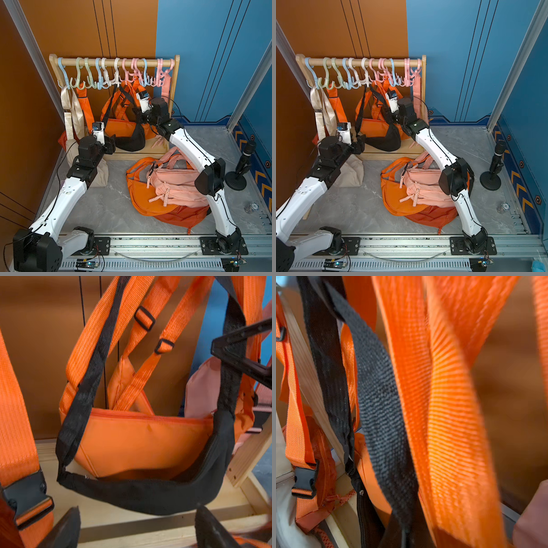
> Is the orange bag seen at column 138, row 442 less than 100 millimeters from the gripper's fingertips?
no
